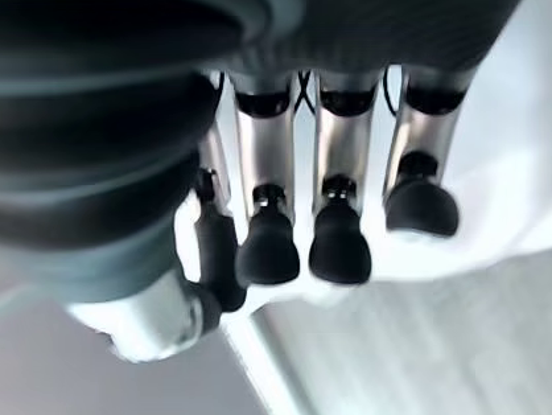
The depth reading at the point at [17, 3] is 0.054 metres.
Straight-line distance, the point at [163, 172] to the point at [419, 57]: 0.056 metres.
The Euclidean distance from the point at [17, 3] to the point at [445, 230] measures 0.113 metres.
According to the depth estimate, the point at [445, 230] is 0.126 metres from the camera.
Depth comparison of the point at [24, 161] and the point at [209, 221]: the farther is the point at [209, 221].
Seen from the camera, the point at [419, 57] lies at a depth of 0.089 metres.
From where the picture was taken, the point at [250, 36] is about 0.074 metres away.
